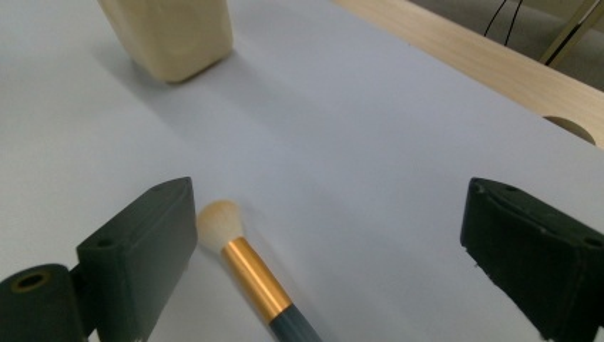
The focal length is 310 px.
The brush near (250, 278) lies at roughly 16.2 centimeters from the camera.
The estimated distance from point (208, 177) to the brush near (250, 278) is 8.4 centimeters.
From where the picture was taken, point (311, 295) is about 17.4 centimeters away.
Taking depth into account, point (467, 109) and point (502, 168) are 5.9 centimeters apart.
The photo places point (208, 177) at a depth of 21.7 centimeters.
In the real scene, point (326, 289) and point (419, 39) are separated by 28.6 centimeters, point to point.
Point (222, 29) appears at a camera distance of 25.8 centimeters.
